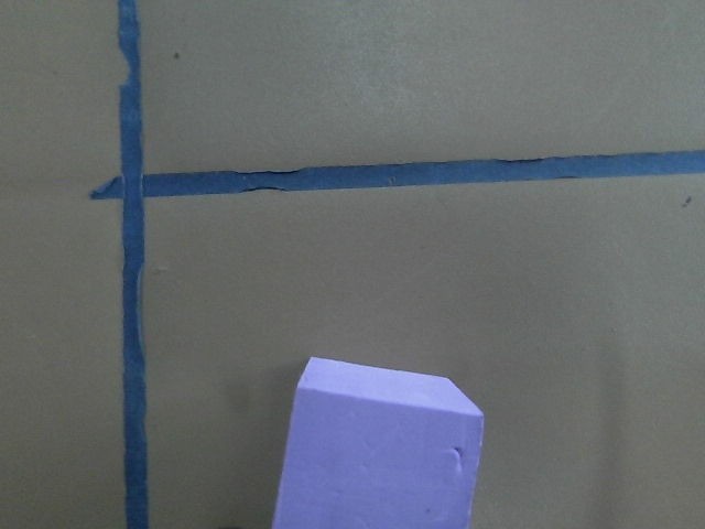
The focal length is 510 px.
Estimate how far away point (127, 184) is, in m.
0.224
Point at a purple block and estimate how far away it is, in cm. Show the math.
Position in the image: (379, 457)
Endpoints: (286, 441), (477, 471)
Size in the image = √((477 − 286)² + (471 − 441)²) = 193 px
True size ≈ 6.0 cm
Depth = focal length × true size ÷ size in the image = 510 × 6.0 ÷ 193 = 15.9 cm
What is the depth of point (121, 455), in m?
0.219
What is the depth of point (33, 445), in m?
0.219
